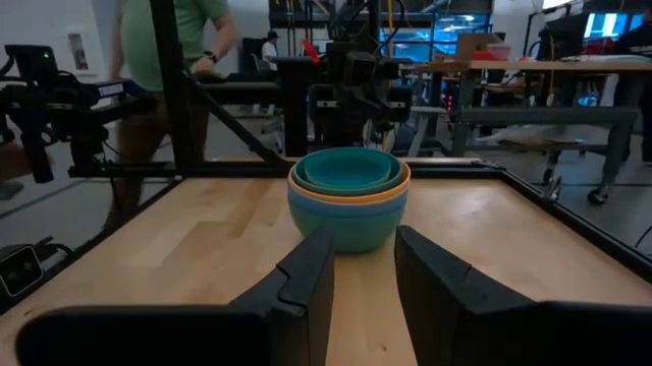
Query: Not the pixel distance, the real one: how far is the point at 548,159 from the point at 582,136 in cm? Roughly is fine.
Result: 75
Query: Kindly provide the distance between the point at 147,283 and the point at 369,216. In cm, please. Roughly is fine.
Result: 28
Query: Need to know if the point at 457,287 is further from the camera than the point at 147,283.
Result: Nope.
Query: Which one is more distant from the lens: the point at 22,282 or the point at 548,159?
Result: point at 548,159
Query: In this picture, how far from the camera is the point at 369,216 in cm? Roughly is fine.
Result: 40
